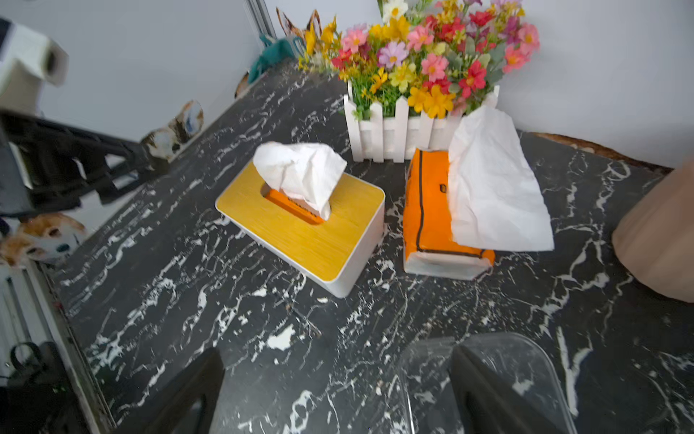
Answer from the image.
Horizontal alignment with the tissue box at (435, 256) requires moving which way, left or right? right
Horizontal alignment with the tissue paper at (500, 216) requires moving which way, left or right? right
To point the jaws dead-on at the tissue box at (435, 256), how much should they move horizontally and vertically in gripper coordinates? right 11.2 centimeters, down 7.4 centimeters
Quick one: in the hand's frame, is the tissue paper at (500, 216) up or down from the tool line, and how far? down 2.2 centimeters
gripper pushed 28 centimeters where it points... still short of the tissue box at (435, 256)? no
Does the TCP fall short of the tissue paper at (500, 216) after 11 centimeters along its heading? yes
